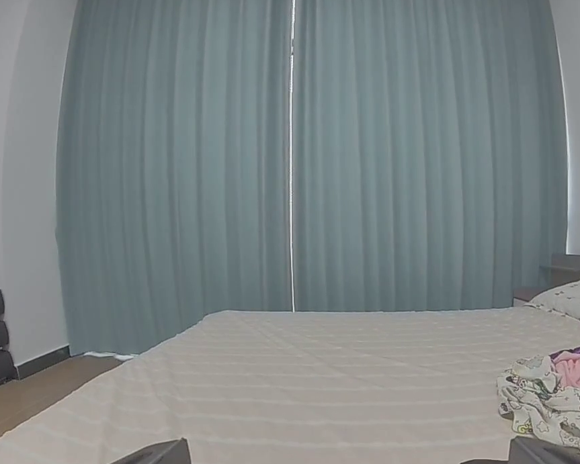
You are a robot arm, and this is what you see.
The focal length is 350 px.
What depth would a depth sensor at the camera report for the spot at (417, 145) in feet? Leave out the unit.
6.2
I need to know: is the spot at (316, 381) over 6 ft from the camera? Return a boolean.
False
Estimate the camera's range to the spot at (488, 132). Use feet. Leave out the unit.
6.0
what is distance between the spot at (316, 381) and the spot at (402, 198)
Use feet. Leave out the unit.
4.4
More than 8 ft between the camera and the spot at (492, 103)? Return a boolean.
False
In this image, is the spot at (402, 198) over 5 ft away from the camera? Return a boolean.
True
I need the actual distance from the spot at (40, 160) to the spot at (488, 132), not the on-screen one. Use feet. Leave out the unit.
9.2
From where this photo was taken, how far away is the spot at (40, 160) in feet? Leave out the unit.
6.8
